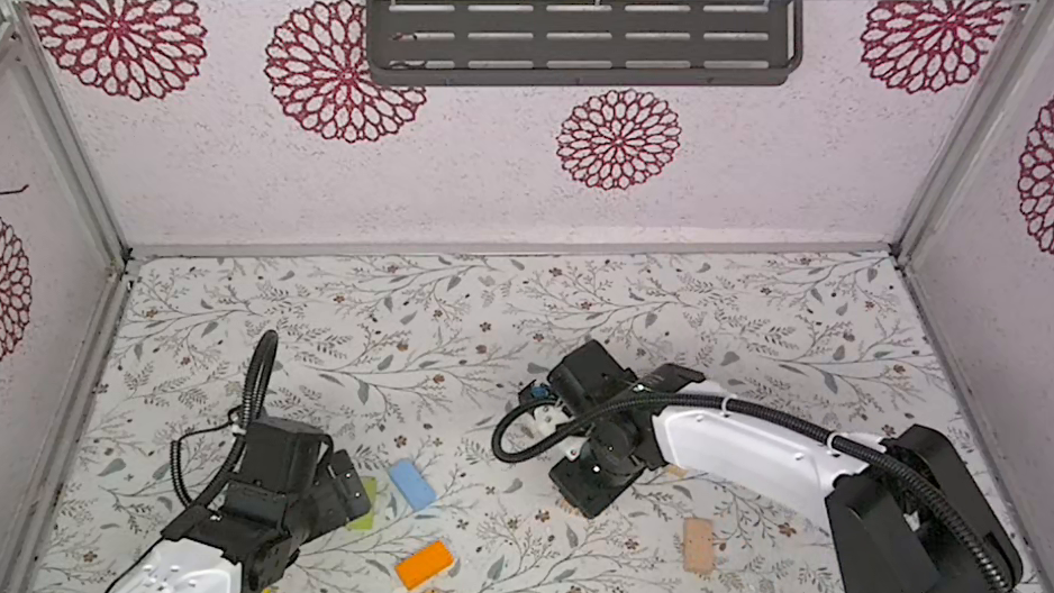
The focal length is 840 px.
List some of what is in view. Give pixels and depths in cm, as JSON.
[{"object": "orange wood block", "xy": [415, 569], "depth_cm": 92.2}, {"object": "blue wood block", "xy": [416, 487], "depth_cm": 98.3}, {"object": "long natural wood block", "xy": [698, 531], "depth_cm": 94.8}]
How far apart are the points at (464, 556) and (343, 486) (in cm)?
19.3
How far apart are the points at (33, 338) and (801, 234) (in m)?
1.091
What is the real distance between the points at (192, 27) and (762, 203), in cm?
82.3
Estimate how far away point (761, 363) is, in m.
1.117
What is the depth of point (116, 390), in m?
1.085
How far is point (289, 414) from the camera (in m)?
1.056
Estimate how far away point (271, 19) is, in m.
1.005
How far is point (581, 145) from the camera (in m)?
1.158
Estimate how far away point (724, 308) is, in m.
1.175
